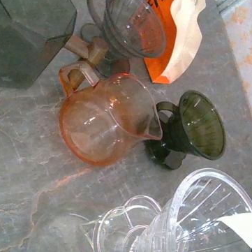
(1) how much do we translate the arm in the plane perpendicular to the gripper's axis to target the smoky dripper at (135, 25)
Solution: Slide 2.7 centimetres right and 5.2 centimetres up.
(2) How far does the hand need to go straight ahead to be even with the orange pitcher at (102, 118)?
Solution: Around 29.2 centimetres forward.
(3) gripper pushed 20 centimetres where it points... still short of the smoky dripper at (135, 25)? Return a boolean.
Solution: True
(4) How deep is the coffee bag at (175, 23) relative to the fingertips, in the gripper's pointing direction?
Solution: 38.1 centimetres along the approach axis.
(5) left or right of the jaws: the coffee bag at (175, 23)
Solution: Easy: right.
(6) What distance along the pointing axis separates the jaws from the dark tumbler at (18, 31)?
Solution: The dark tumbler at (18, 31): 18.6 centimetres.
